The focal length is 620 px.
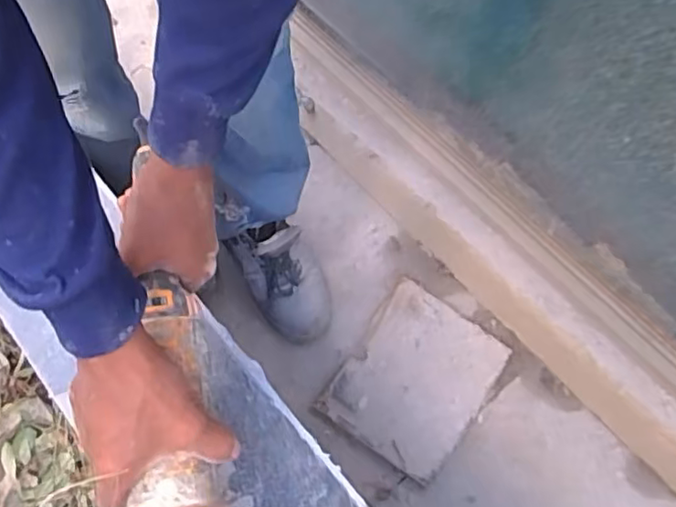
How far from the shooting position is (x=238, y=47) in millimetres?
360

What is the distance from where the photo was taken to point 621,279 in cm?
79.3

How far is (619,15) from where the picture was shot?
23.11 inches

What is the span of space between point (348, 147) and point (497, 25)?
0.375 metres

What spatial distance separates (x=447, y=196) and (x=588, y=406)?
1.192ft

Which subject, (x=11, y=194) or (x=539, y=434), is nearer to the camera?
(x=11, y=194)

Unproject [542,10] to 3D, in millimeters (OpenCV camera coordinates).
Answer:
(204, -247, 652)

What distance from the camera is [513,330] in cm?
96.5

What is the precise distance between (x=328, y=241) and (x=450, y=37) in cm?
37.0

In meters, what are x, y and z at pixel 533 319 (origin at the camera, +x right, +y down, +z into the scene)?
(0.275, 0.095, 0.920)

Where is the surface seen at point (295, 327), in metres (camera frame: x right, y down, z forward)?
(-0.067, 0.110, 0.914)

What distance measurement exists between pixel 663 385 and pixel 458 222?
13.52 inches

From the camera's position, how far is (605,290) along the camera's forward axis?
2.706ft

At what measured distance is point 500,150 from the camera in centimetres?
83.6

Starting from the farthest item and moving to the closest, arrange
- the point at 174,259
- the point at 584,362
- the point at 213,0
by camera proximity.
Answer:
the point at 584,362
the point at 174,259
the point at 213,0

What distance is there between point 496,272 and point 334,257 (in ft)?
0.815

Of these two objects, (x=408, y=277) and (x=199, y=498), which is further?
(x=408, y=277)

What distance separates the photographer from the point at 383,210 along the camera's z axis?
1056 mm

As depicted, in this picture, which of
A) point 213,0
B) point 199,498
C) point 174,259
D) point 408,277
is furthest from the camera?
point 408,277

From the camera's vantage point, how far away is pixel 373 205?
1.048 m

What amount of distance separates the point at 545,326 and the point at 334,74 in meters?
0.503

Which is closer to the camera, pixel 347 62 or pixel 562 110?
pixel 562 110

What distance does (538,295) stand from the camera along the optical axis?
36.03 inches
